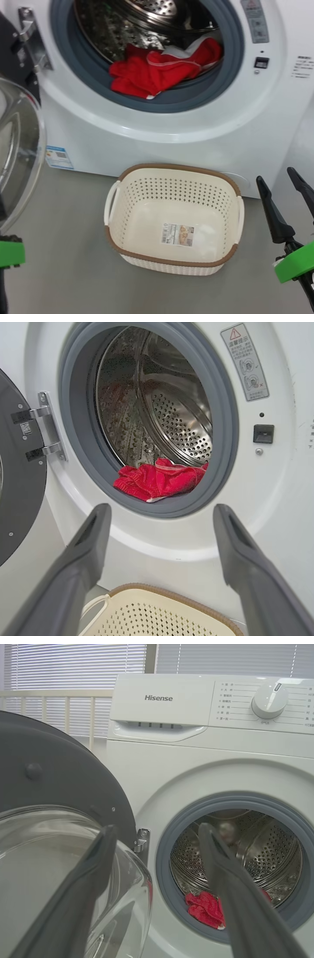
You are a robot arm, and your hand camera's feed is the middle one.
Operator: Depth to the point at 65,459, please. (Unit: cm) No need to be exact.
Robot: roughly 54 cm
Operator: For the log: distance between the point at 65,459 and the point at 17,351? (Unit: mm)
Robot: roughly 219 mm
